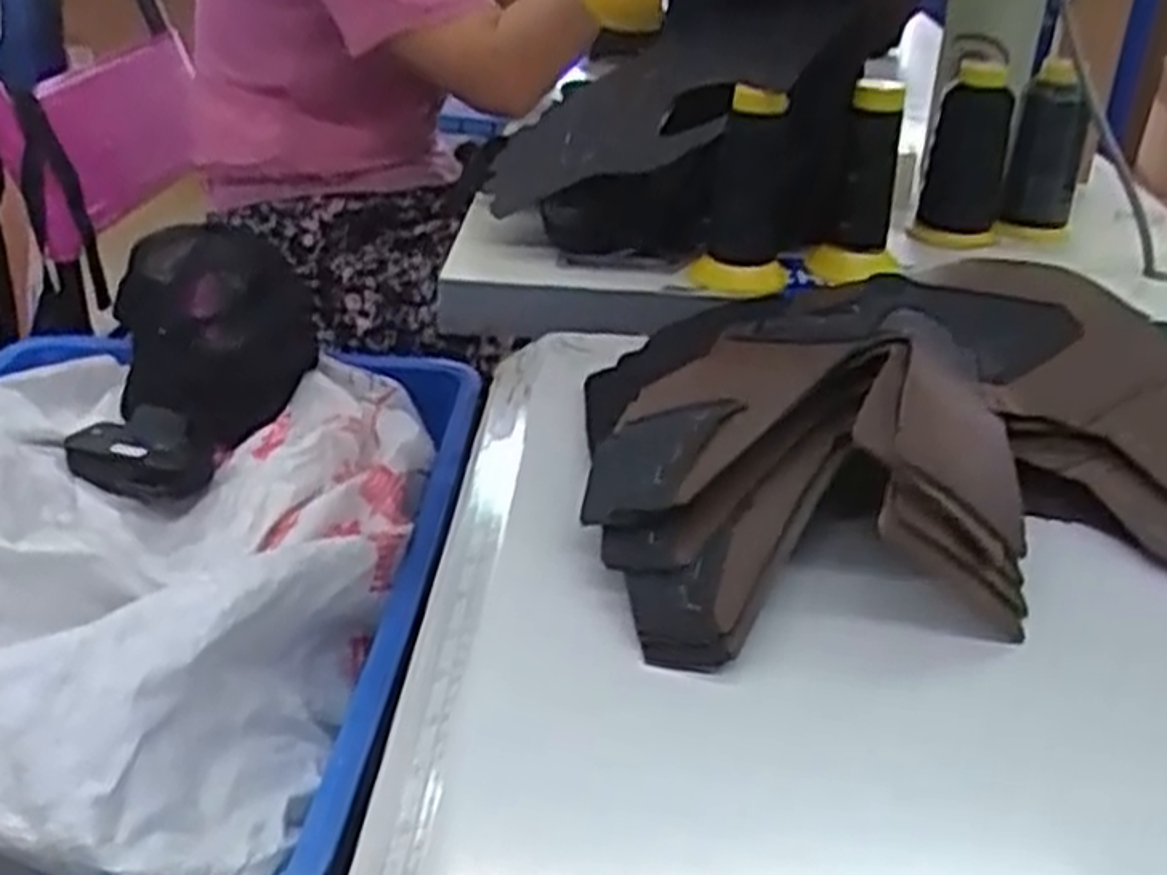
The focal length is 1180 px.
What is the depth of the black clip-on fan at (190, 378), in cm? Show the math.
Edges: (247, 228), (152, 500)
Real span ≈ 22.8 cm
Apparent span = sqrt((247 - 152)^2 + (500 - 228)^2) = 288 px
Distance = focal length * real span / apparent span = 1180 * 22.8 / 288 = 93.4 cm
